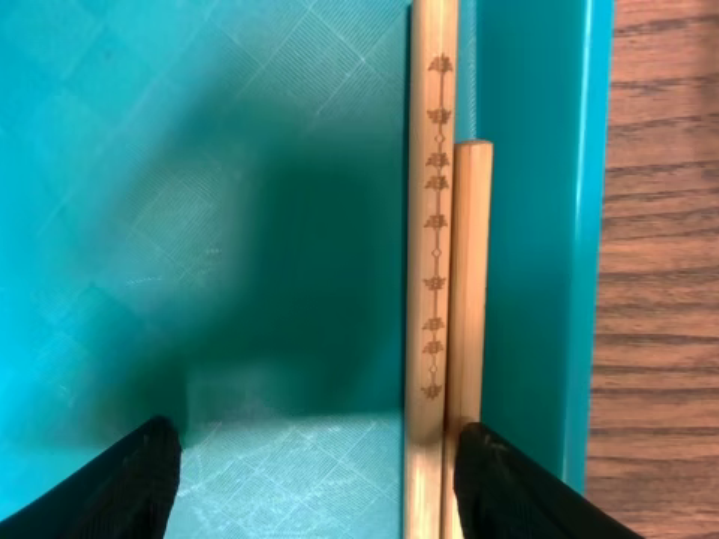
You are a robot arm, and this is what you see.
Input: The point at x=519, y=339 is less than 2.4 inches from camera, true?
Output: No.
Input: How far back from the lens is the point at x=156, y=385?
Output: 4 inches.
Input: i need the depth for the point at x=66, y=475
Output: 4 inches.
Input: What's the camera's distance to the point at x=42, y=369?
Output: 4 inches.
Input: Give me the depth of the point at x=318, y=367.
Output: 4 inches.
